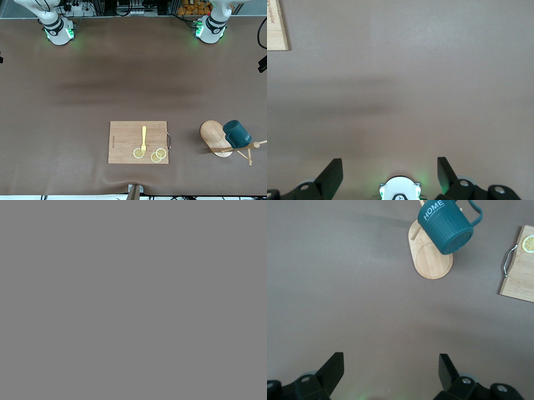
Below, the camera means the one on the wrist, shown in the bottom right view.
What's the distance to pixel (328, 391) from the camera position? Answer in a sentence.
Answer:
Pixel (328, 391) sits 5.1 inches from the camera.
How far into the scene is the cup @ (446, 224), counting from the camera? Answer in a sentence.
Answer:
The image puts the cup @ (446, 224) at a depth of 12.3 inches.
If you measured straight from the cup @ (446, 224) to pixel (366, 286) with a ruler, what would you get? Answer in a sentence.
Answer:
Between the cup @ (446, 224) and pixel (366, 286), the distance is 15.0 inches.
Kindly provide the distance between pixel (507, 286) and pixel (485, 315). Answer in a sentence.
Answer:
Going straight from pixel (507, 286) to pixel (485, 315) covers 4.9 inches.
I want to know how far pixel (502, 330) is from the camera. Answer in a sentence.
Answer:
The image puts pixel (502, 330) at a depth of 23.7 inches.
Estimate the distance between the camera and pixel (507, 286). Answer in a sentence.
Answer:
Pixel (507, 286) appears at a camera distance of 22.1 inches.
